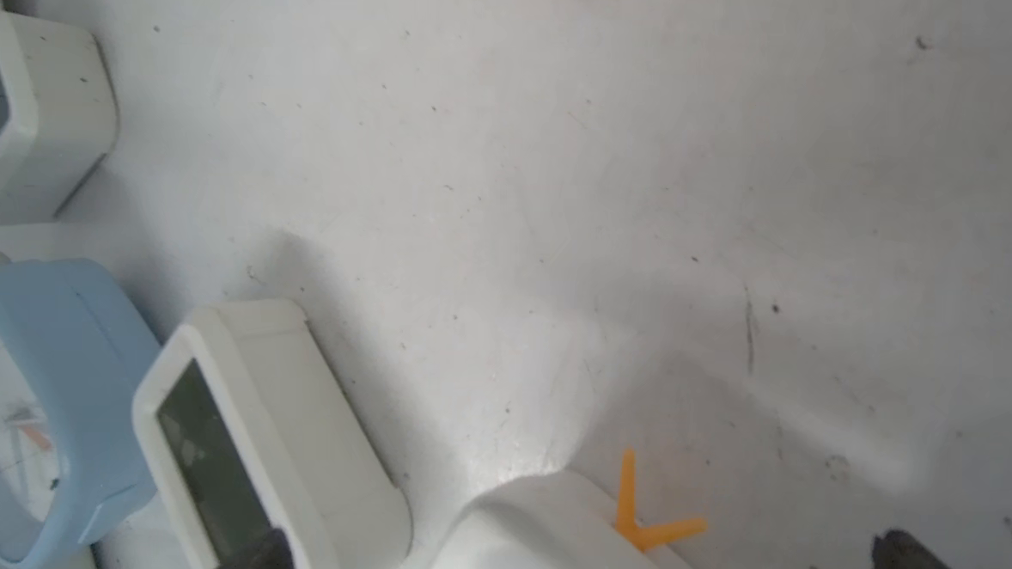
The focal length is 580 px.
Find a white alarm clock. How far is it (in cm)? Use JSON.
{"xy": [258, 453], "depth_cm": 14.8}
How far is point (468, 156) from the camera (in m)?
0.150
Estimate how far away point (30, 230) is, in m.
0.270
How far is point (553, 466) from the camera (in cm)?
14.0
